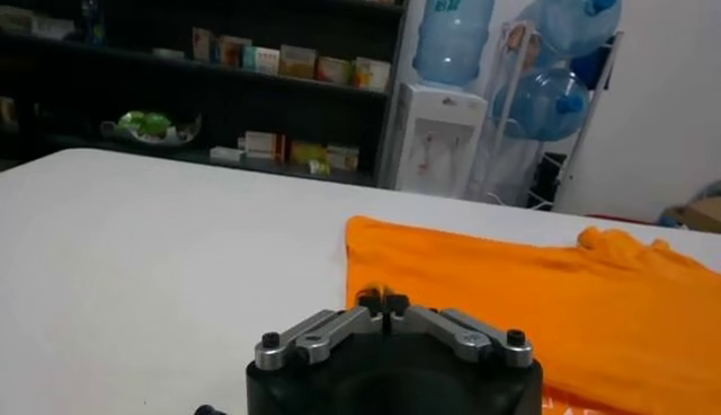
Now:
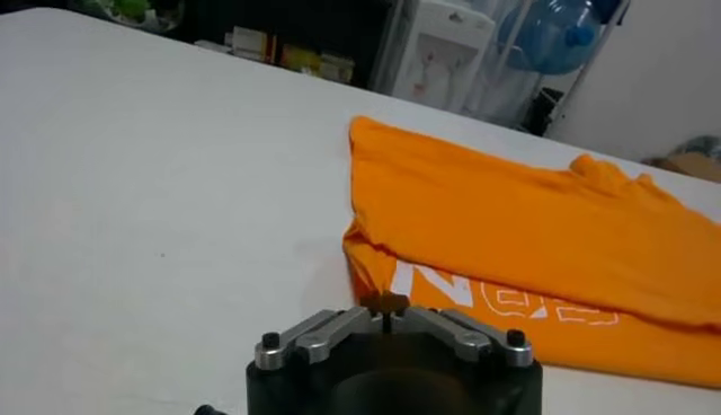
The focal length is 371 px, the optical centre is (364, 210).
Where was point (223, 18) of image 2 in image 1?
[236, 125]
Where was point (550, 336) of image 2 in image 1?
out of view
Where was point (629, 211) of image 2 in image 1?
[649, 284]
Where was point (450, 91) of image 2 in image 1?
[453, 168]
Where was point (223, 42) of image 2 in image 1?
[237, 146]
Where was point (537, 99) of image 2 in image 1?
[542, 164]
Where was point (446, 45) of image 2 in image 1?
[443, 126]
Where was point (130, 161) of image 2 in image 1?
[125, 296]
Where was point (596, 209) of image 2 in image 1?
[612, 286]
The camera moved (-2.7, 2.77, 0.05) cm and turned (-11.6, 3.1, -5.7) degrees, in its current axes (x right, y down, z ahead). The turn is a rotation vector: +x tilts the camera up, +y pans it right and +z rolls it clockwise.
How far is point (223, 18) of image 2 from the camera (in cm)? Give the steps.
Match in image 1: (236, 125)
Lens distortion: small
With the camera's turn undone = (236, 125) rotated by (11.6, -3.1, 5.7) degrees = (216, 23)
Shift in x = 216 - 223 = -7 px, too small to triangulate
Depth ≈ 157.4 cm
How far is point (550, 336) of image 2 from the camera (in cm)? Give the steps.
Match in image 1: out of view, so can't triangulate
Depth ≈ 25.3 cm
